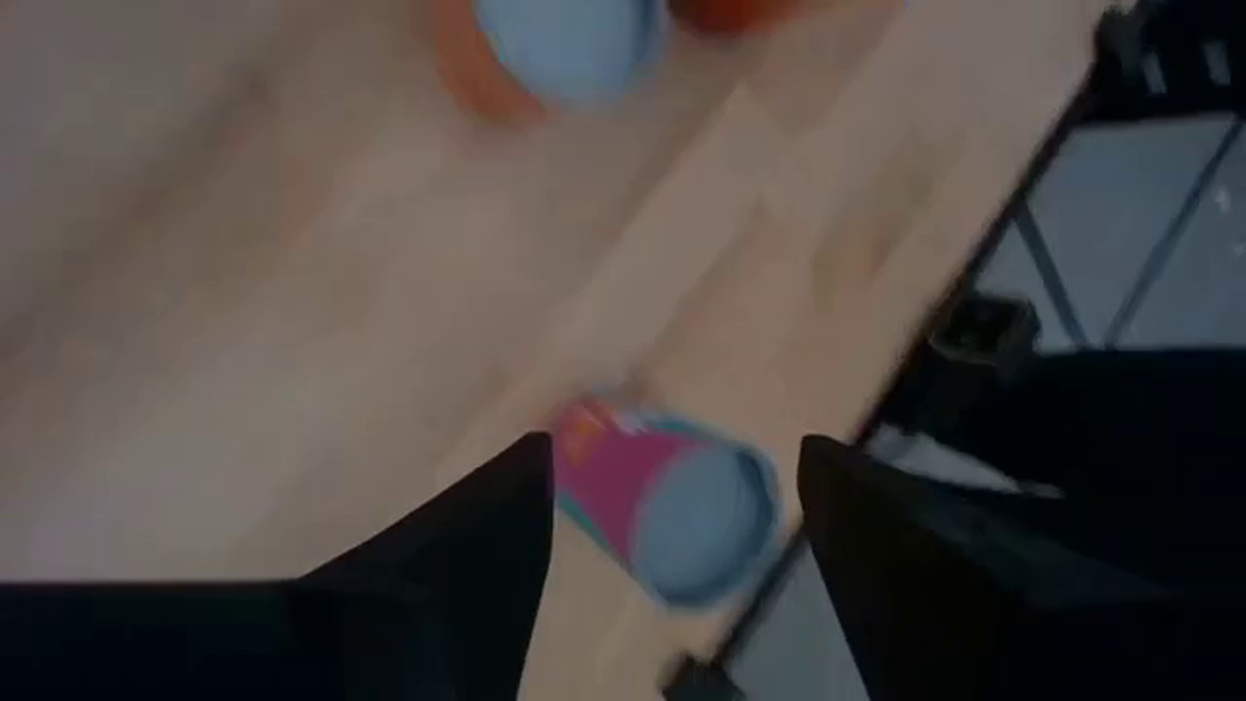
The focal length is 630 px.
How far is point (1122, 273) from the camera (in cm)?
221.1
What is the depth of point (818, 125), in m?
0.320
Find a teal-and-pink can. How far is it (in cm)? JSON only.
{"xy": [668, 489], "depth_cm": 21.2}
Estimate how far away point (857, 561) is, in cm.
8.5
